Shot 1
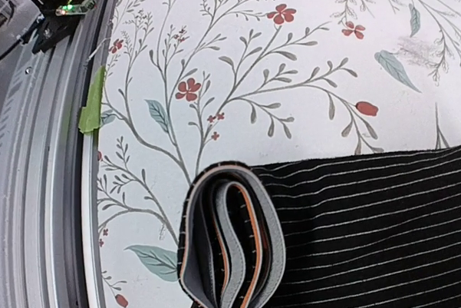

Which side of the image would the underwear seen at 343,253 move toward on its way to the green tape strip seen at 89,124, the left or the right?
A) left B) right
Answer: A) left
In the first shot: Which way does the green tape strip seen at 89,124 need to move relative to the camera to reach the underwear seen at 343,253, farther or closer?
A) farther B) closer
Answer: B) closer
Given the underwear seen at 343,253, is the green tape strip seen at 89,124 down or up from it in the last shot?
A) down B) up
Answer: B) up
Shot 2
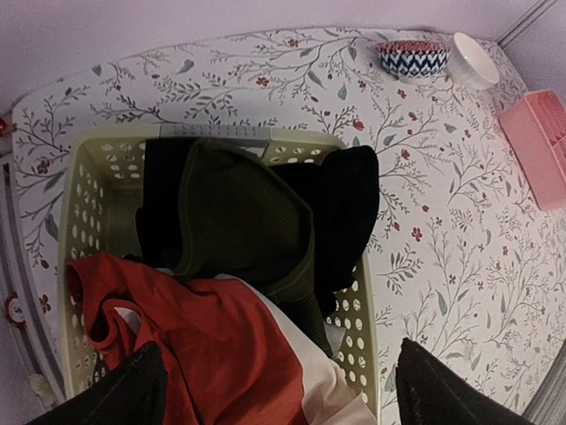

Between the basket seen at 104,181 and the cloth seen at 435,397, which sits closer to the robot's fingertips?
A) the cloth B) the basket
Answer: A) the cloth
